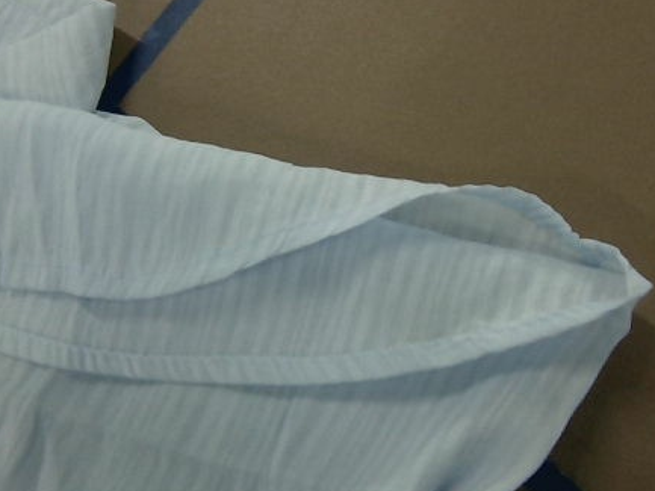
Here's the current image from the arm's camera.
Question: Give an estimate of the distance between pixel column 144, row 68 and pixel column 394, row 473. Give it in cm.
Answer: Around 15.2 cm

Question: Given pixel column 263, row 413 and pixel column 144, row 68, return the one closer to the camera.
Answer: Pixel column 263, row 413

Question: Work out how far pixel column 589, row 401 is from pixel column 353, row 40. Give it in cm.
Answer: Around 12.5 cm

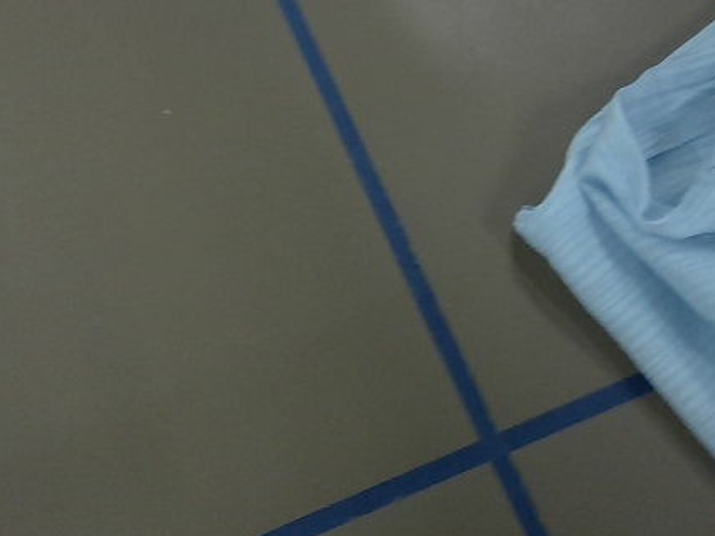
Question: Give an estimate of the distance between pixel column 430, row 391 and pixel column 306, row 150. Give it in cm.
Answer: Around 14.1 cm

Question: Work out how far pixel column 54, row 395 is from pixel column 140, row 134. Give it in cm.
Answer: Around 14.3 cm

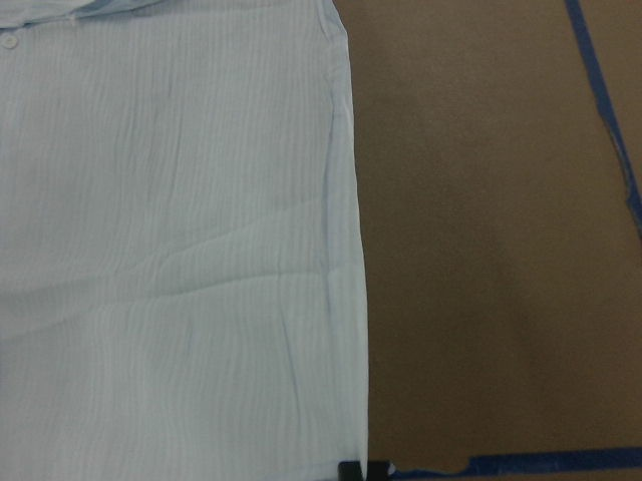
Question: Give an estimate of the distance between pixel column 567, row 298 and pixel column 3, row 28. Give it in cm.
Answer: Around 48.5 cm

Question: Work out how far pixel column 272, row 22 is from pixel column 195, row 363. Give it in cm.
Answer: Around 26.4 cm

